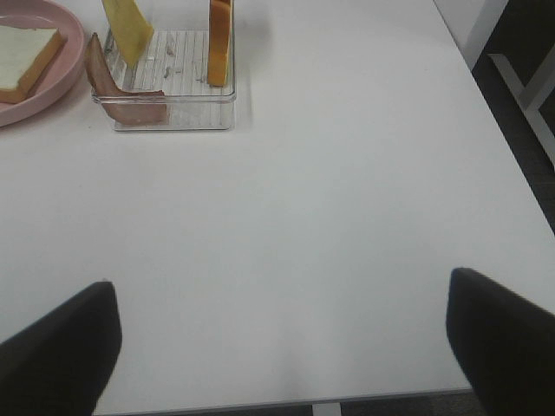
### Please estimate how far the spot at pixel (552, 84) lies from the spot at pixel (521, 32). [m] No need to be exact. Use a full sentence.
The spot at pixel (552, 84) and the spot at pixel (521, 32) are 0.52 m apart.

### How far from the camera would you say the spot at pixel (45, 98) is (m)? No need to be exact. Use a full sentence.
The spot at pixel (45, 98) is at a depth of 0.43 m.

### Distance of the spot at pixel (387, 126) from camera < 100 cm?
Yep

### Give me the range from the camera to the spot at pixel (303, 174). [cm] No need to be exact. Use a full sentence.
The camera is separated from the spot at pixel (303, 174) by 42 cm.

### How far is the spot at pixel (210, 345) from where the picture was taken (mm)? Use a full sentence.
The spot at pixel (210, 345) has a depth from the camera of 324 mm.

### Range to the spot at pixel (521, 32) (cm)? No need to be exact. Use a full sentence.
The depth of the spot at pixel (521, 32) is 192 cm.

